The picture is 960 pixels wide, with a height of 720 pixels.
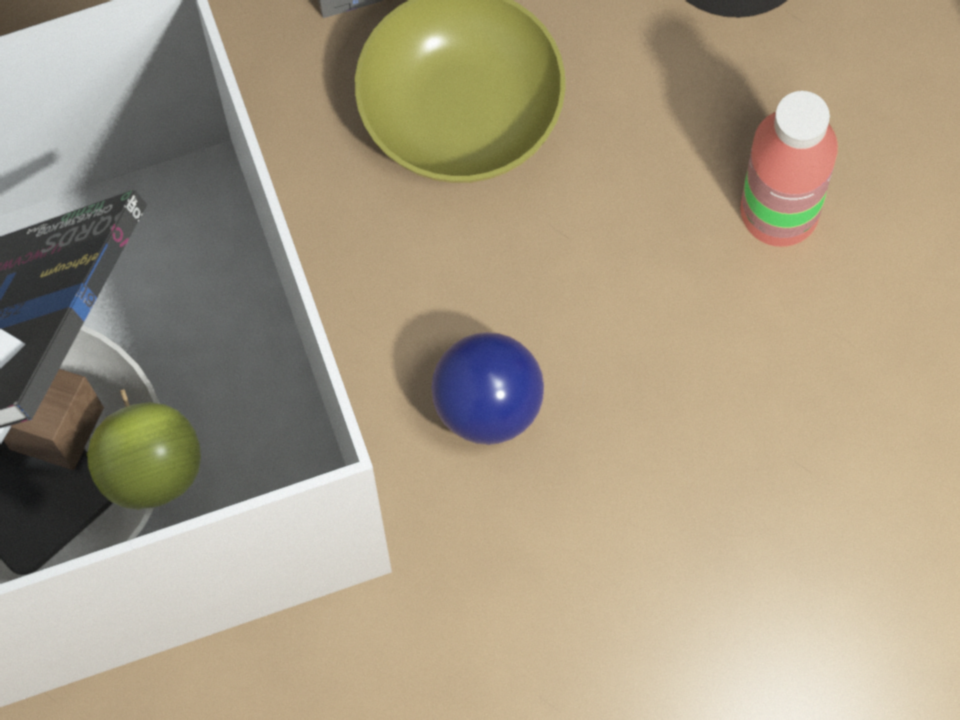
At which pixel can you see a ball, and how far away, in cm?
(488,388), 159.8 cm

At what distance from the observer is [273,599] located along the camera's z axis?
5.238ft

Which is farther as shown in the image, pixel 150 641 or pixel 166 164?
pixel 166 164

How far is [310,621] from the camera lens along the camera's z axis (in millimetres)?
1623

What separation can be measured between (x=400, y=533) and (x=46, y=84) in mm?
335

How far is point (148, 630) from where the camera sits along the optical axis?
1565 mm

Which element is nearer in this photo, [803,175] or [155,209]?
[803,175]

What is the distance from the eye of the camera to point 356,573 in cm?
160.7

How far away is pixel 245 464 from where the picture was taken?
5.415 feet

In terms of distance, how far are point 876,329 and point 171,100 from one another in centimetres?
44.7

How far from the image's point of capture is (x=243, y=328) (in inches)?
66.07

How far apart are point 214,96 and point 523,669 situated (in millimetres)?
388

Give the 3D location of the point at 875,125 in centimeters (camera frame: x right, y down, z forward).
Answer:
(24.6, -14.6, 171.8)

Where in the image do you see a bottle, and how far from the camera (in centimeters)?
[789, 171], 159.0 centimeters

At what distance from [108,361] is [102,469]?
0.108m

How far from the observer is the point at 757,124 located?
1.719 meters

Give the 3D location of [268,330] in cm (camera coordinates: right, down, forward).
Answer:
(-12.9, -1.8, 167.7)

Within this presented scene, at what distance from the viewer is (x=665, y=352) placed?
5.487ft
